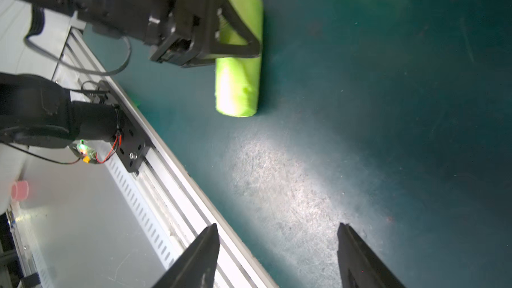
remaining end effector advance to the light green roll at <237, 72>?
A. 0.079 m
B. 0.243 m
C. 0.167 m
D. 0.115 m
C
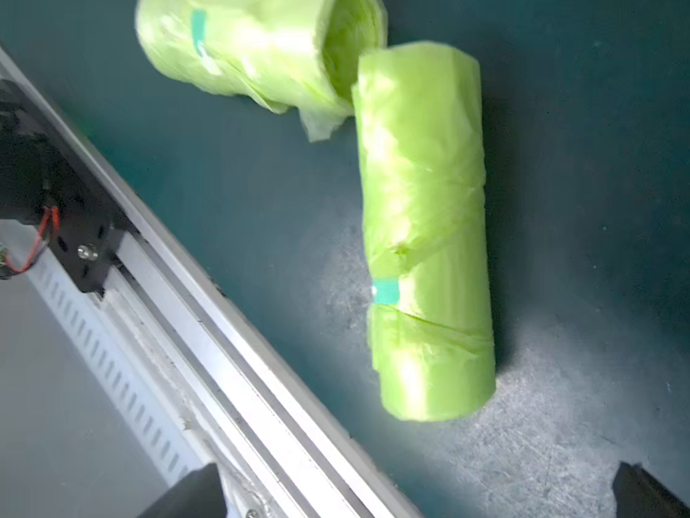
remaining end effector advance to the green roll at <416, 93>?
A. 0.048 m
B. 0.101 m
B
